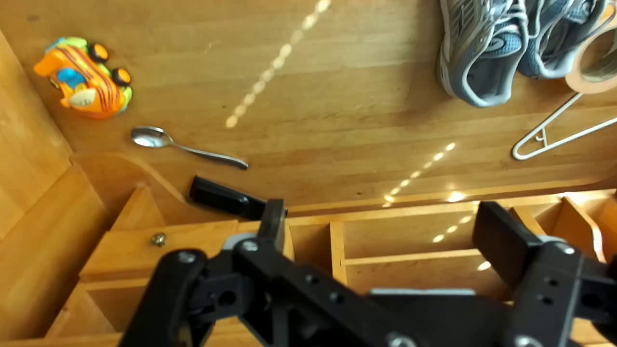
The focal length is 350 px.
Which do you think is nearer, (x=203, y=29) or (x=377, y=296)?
(x=377, y=296)

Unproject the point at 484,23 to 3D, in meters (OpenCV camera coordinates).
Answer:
(0.214, -0.188, 0.438)

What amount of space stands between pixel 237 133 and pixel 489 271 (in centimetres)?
45.0

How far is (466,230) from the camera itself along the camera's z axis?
0.550m

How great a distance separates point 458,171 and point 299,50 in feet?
1.252

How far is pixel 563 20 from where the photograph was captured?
17.53 inches

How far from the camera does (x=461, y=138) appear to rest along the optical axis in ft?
2.108

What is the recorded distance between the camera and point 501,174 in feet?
2.265

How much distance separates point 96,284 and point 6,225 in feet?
0.516

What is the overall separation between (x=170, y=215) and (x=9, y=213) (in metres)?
0.260

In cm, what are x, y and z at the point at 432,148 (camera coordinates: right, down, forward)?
(22.3, -4.9, 65.3)

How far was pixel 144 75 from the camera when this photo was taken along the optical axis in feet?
1.851

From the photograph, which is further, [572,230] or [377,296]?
[572,230]

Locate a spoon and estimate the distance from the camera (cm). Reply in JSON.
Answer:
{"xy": [193, 149], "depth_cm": 64.1}

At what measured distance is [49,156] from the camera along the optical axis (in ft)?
1.948

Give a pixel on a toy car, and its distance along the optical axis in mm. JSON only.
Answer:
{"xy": [87, 79], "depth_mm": 516}

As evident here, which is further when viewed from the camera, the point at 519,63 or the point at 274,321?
the point at 519,63

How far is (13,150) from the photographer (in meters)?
0.525

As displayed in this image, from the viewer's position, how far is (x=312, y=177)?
2.259 feet
